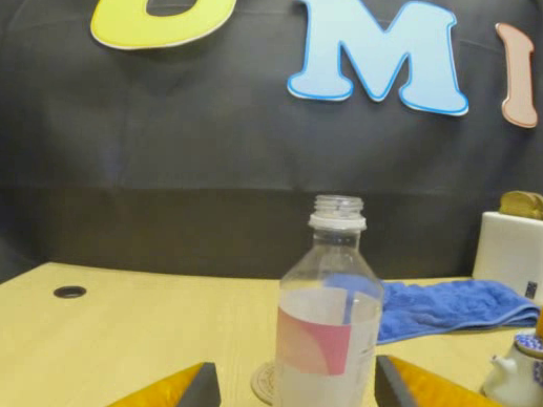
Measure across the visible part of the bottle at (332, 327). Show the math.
Real size ≈ 5.8 cm
Edges: (277, 321), (378, 332)
Size in pixels = √((378 - 277)² + (332 - 321)²) = 102 px
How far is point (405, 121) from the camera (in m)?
0.60
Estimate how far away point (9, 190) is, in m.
0.54
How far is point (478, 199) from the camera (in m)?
0.65
